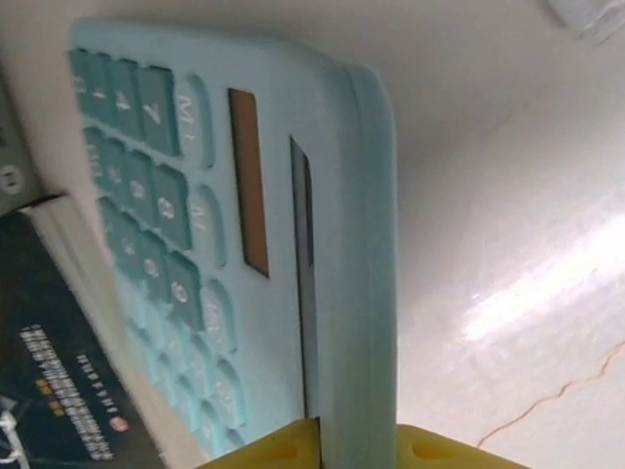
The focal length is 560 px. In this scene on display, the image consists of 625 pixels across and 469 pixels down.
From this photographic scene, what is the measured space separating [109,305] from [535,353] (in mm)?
142

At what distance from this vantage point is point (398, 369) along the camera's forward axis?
17.2 centimetres

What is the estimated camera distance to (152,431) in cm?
20.5

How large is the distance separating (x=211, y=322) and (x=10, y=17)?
119 mm

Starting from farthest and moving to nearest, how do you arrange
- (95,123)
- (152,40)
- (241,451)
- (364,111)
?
(95,123) > (152,40) > (241,451) > (364,111)

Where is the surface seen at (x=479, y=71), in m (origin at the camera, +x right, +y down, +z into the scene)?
(0.040, -0.039, 0.130)

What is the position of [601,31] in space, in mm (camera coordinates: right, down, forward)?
(63, -44, 118)

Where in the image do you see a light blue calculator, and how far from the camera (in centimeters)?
(251, 231), 9.8 centimeters

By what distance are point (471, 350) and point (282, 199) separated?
0.327 feet

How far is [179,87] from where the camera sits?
0.360 ft

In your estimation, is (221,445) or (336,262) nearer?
(336,262)

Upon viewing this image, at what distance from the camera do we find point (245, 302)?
10.9 centimetres

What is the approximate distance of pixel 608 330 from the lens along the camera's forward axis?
0.14 metres

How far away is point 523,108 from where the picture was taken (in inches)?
5.11

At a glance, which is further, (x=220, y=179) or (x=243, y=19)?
(x=243, y=19)

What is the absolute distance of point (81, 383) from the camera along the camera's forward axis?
20.9 centimetres

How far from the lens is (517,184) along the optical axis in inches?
5.40

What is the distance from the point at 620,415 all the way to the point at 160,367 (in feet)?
0.44
